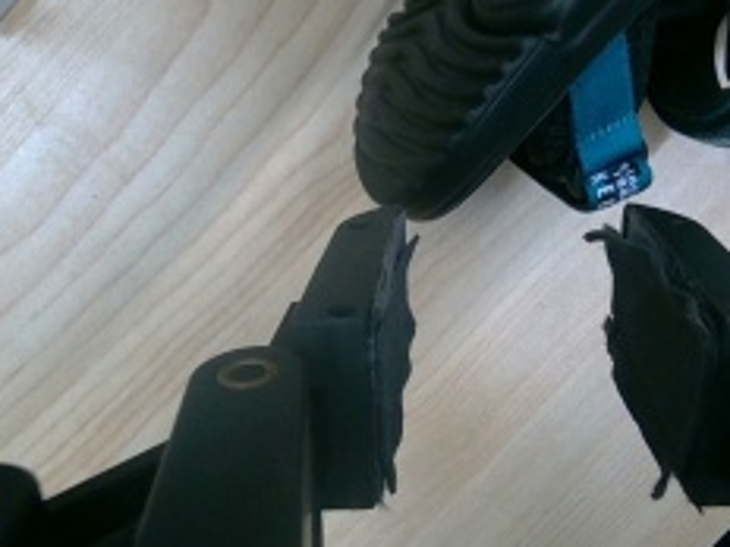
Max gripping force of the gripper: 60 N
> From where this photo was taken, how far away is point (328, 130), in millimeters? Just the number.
219
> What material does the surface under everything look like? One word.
Wood
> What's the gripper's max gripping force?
The gripper's max gripping force is 60 N.
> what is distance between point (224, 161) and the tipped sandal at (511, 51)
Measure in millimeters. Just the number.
110
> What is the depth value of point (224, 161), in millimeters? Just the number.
222
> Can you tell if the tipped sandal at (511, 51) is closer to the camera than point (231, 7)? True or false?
True
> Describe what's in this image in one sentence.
A black two-finger gripper with worn, ragged pads is open in front of black footwear with a ridged sole and a teal strap, on a light wood-grain surface.
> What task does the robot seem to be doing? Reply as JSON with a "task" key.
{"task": "reaching to grasp footwear"}
